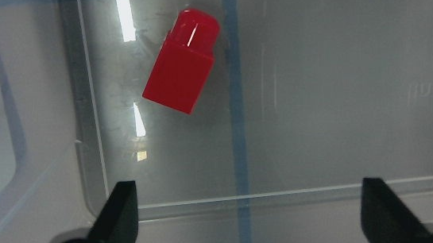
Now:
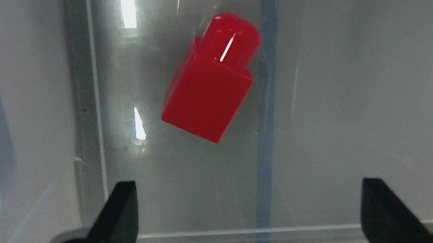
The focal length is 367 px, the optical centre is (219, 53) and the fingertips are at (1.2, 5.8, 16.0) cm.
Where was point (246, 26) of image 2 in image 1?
[207, 17]
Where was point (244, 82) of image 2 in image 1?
[207, 62]
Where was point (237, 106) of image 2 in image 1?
[204, 82]
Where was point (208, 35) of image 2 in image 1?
[176, 27]
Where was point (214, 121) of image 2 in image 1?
[186, 95]
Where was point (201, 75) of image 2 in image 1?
[172, 58]
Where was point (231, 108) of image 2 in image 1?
[199, 83]
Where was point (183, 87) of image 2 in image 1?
[158, 68]
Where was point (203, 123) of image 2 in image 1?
[177, 96]
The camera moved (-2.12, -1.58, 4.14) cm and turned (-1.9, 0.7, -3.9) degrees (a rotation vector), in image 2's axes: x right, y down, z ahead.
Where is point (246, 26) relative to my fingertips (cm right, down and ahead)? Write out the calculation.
Same point in image 1: (207, 17)
Lens distortion: small
Without the rotation = (207, 17) rotated by (1.9, -0.7, 3.9) degrees = (205, 4)
Disparity in x = 205 − 246 = -41 px
Pixels from centre = 205 − 219 = -14 px
Depth = (focal length × move right − pixels from centre × move ahead) ÷ disparity = (367 × (-2.12) − (-14) × 4.14) ÷ (-41) = (-778.04 − (-57.96)) ÷ (-41) = -720.08 ÷ (-41) = 17.6 cm
Right of the camera = (x − centre x) × depth ÷ focal length = (246 − 219) × 17.6 ÷ 367 = 1.3 cm
Down from the camera = (y − centre y) × depth ÷ focal length = (26 − 53) × 17.6 ÷ 367 = -1.3 cm
Offset = (right, down, depth) − fingertips = (1.3, -1.3, 17.6) − (1.2, 5.8, 16.0) = (0.1, -7.1, 1.6) cm
Between the fingers? no
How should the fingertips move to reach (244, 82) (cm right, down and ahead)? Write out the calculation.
Same point in image 1: (207, 62)
Lens distortion: small
Without the rotation = (207, 62) rotated by (1.9, -0.7, 3.9) degrees = (202, 49)
Disparity in x = 202 − 244 = -42 px
Pixels from centre = 202 − 219 = -17 px
Depth = (focal length × move right − pixels from centre × move ahead) ÷ disparity = (367 × (-2.12) − (-17) × 4.14) ÷ (-42) = (-778.04 − (-70.38)) ÷ (-42) = -707.66 ÷ (-42) = 16.8 cm
Right of the camera = (x − centre x) × depth ÷ focal length = (244 − 219) × 16.8 ÷ 367 = 1.1 cm
Down from the camera = (y − centre y) × depth ÷ focal length = (82 − 53) × 16.8 ÷ 367 = 1.3 cm
Offset = (right, down, depth) − fingertips = (1.1, 1.3, 16.8) − (1.2, 5.8, 16.0) = (-0.1, -4.5, 0.8) cm
Between the fingers? no
